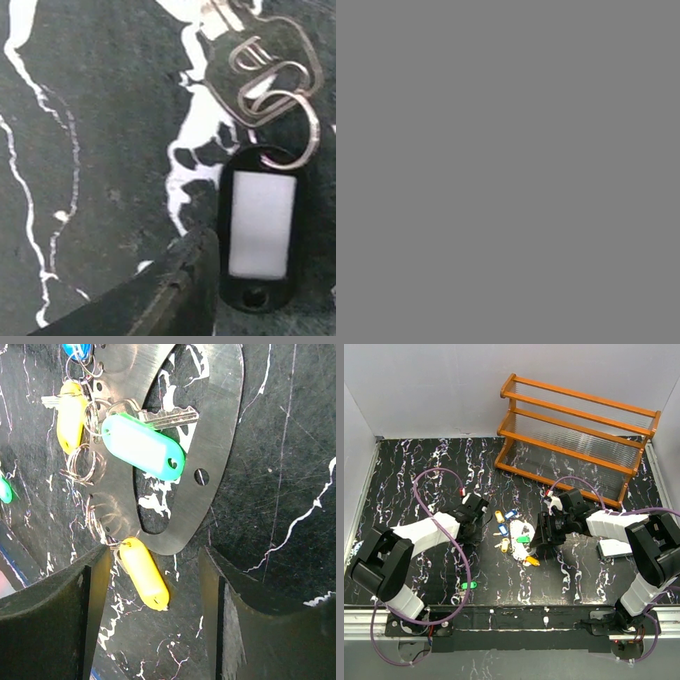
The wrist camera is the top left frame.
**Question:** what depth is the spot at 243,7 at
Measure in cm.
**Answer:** 13

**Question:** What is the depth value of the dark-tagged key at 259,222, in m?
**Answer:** 0.15

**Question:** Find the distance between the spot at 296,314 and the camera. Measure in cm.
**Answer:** 16

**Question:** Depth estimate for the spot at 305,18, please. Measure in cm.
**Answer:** 13

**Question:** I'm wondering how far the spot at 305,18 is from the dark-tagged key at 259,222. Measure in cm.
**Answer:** 5

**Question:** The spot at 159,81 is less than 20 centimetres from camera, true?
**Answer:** Yes

